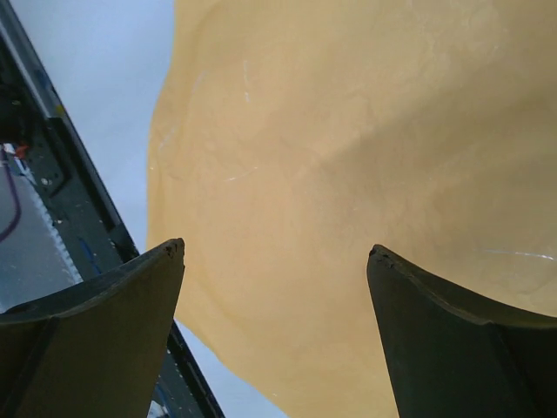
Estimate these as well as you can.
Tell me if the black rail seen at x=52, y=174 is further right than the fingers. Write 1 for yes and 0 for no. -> 0
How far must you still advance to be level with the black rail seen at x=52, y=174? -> 8.0 inches along the approach axis.
